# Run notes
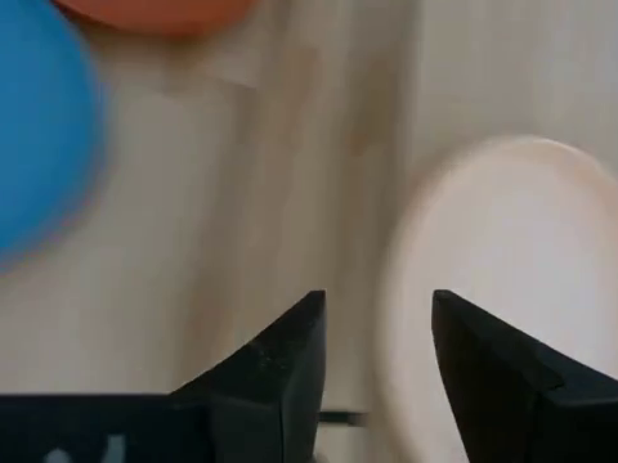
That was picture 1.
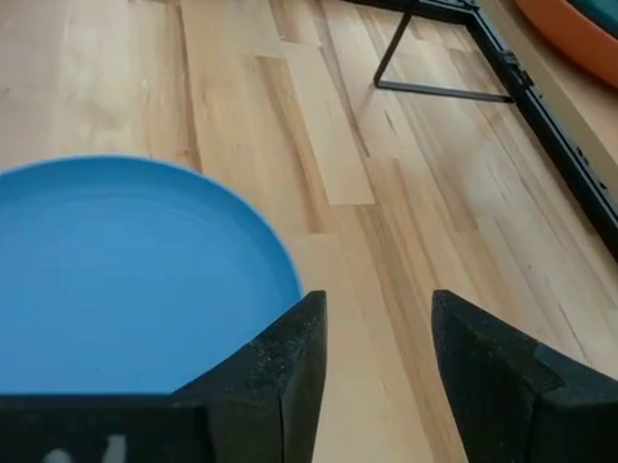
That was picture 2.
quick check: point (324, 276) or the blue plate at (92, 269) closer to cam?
the blue plate at (92, 269)
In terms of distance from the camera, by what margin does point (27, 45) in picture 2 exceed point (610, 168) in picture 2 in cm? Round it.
13 centimetres
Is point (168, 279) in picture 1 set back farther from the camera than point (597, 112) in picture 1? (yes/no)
yes
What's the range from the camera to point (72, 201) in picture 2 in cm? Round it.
26 centimetres
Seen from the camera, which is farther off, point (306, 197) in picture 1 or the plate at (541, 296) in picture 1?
point (306, 197) in picture 1
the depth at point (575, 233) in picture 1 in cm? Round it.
22 centimetres
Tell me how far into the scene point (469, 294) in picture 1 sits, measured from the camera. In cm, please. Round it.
20 centimetres
